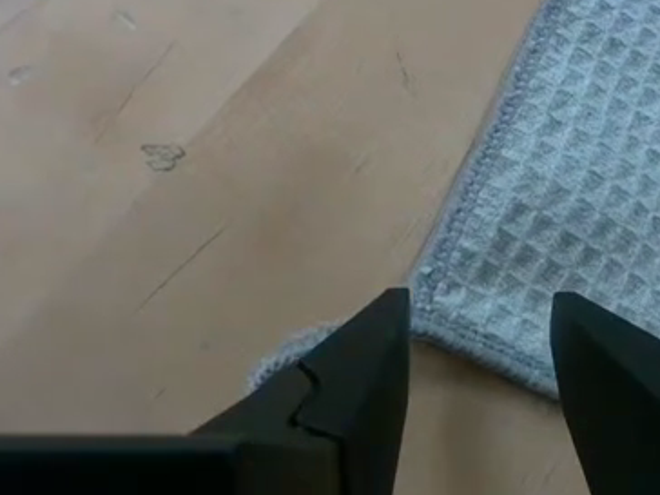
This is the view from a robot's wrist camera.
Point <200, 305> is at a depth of 0.129 m.
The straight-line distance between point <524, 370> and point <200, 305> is 0.071 m.
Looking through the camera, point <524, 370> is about 0.127 m away.
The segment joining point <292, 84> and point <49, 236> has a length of 0.060 m.
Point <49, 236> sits 0.130 m from the camera.
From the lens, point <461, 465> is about 0.124 m away.
